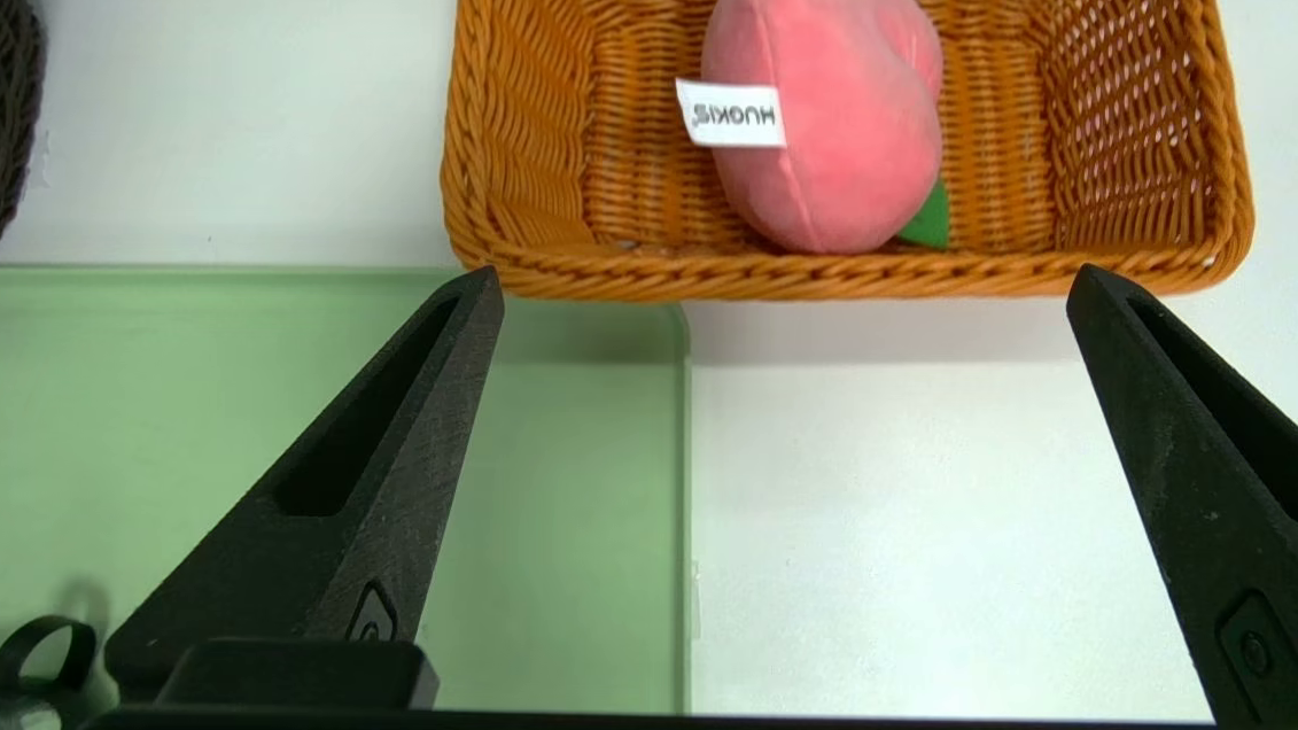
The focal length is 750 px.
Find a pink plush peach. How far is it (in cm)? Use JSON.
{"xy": [828, 99], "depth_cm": 24.7}
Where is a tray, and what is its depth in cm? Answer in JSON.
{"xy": [209, 362], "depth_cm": 33.0}
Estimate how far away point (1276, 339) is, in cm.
35.5
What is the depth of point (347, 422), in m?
0.084
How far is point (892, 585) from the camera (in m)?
0.317
